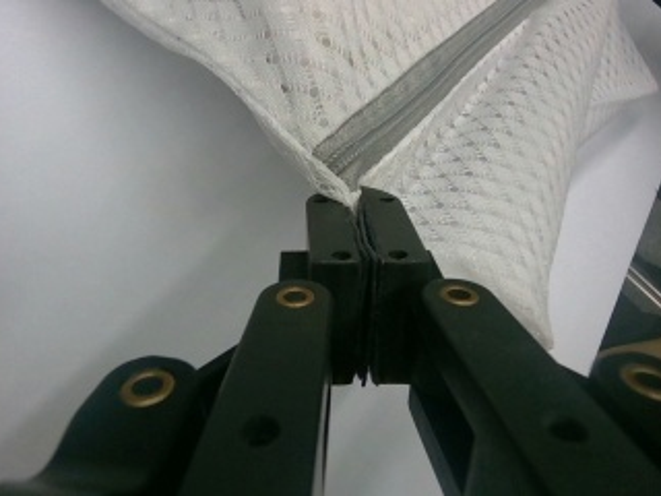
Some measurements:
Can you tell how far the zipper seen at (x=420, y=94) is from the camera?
Around 0.175m
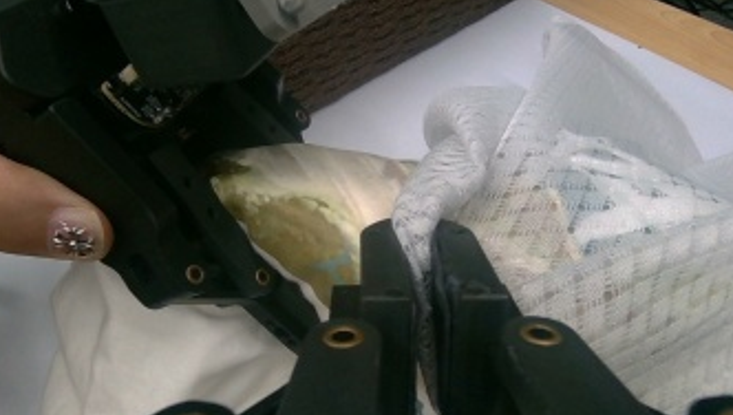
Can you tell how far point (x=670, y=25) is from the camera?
Around 0.408m
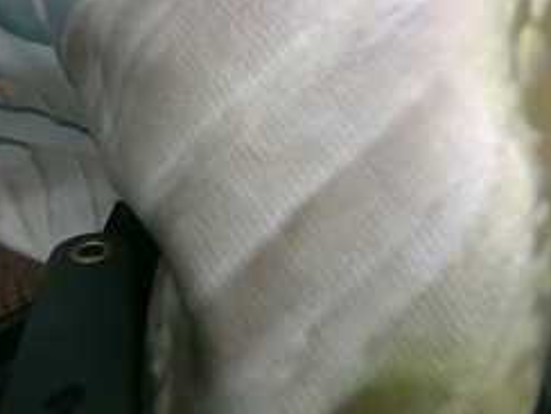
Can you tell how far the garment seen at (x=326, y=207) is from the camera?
Around 0.059m
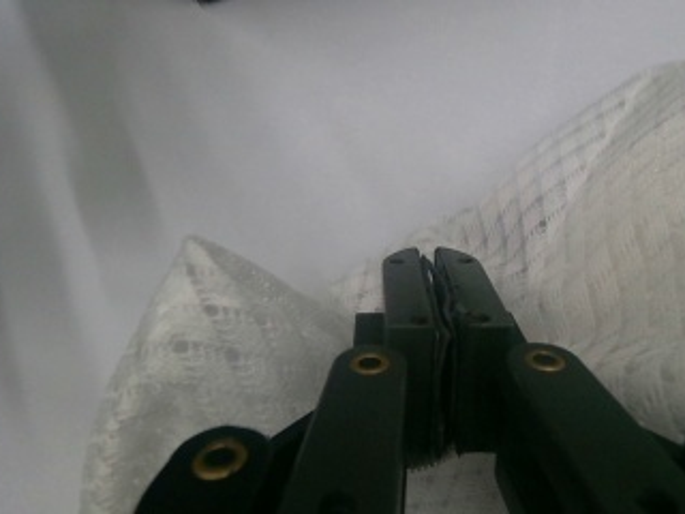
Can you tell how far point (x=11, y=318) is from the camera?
Around 0.147m
